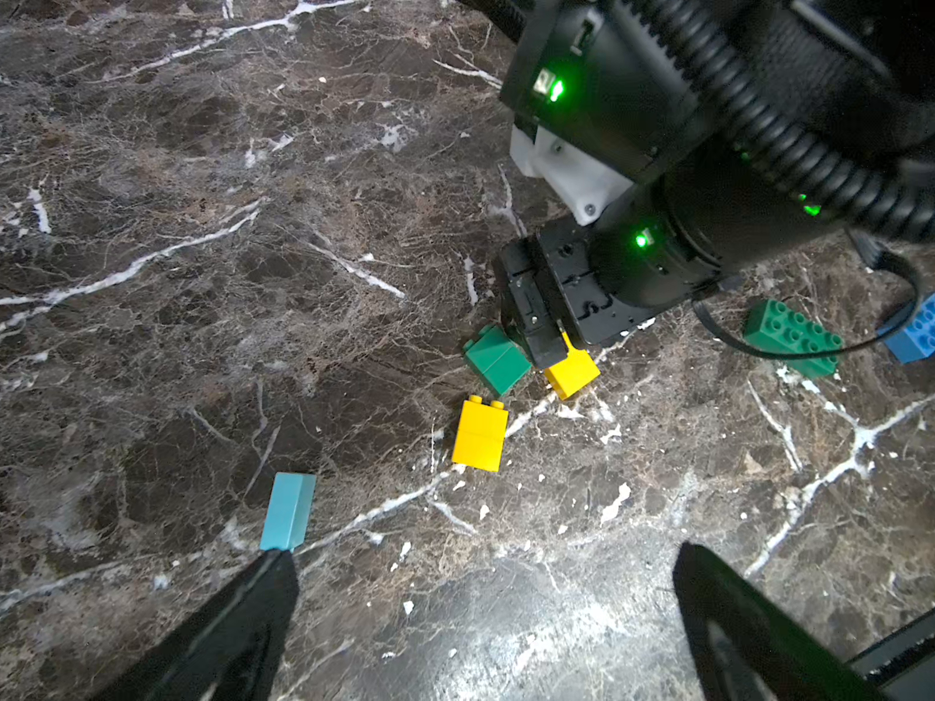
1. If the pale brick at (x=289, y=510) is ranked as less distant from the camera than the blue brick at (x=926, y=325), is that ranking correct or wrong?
correct
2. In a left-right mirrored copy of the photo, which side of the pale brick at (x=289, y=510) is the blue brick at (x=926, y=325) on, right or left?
left
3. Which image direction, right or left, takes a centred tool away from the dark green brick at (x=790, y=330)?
left
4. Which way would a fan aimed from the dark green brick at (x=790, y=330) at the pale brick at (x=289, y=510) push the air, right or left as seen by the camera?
left
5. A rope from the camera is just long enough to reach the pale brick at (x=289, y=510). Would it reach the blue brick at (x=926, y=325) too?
no
